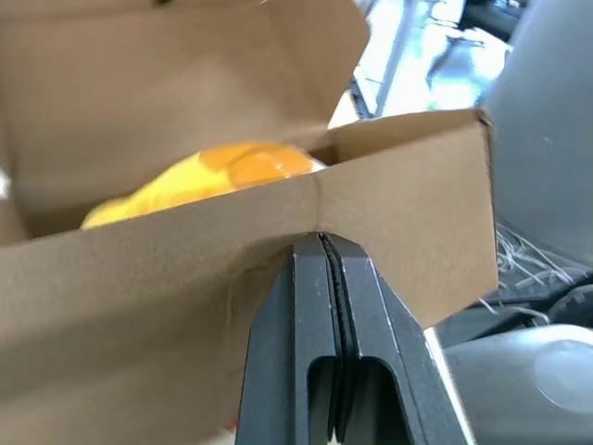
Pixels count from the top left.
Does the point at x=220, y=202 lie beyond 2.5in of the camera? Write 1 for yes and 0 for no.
1
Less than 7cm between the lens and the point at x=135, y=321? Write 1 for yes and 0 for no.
0
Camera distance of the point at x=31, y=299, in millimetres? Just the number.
82
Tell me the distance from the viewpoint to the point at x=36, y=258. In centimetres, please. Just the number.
8.2
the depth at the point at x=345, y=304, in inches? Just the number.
2.8
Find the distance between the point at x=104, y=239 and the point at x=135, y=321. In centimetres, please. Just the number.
2.2
